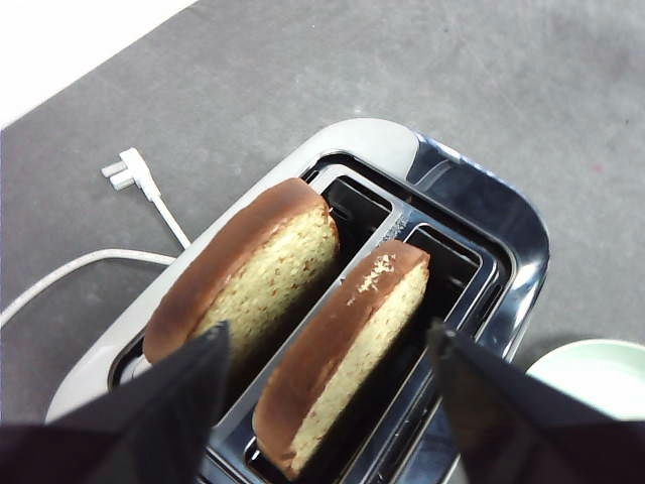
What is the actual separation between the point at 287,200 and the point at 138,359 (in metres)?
0.094

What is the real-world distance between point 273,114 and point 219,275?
0.374 metres

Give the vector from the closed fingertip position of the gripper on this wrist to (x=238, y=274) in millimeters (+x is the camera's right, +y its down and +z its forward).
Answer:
(-35, -15, 42)

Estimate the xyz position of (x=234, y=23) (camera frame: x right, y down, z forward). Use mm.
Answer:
(-121, -276, 579)

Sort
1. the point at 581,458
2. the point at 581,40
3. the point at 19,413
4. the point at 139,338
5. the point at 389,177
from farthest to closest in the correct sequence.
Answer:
1. the point at 581,40
2. the point at 19,413
3. the point at 389,177
4. the point at 139,338
5. the point at 581,458

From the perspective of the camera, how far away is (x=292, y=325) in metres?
0.249

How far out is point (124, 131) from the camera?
1.606ft

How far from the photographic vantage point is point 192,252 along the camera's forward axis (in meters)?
0.222

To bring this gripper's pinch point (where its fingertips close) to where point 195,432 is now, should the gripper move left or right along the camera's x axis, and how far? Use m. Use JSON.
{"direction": "left", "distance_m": 0.031}

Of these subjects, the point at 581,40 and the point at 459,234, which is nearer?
the point at 459,234

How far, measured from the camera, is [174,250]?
42.3 cm

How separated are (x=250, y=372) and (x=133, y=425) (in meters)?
0.141

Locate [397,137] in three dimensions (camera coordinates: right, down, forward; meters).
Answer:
(0.039, -0.060, 0.262)

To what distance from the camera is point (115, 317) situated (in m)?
0.394

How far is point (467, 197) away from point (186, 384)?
0.185 meters

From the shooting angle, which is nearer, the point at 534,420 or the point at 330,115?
the point at 534,420

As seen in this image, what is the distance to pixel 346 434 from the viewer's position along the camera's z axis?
0.630 feet

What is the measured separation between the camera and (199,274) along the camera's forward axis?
0.558ft

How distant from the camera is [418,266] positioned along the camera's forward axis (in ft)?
0.600

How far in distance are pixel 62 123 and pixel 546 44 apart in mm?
581

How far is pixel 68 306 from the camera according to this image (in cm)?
40.3

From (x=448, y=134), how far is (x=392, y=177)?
290 millimetres

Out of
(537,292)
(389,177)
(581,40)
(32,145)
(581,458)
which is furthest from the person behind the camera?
(581,40)

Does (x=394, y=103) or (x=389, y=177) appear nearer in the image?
(x=389, y=177)

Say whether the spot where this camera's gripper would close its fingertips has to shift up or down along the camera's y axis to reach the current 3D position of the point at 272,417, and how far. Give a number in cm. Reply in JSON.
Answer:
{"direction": "down", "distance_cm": 3.1}

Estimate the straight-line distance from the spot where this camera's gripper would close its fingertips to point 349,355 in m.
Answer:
0.027

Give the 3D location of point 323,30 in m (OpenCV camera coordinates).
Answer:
(-0.009, -0.268, 0.581)
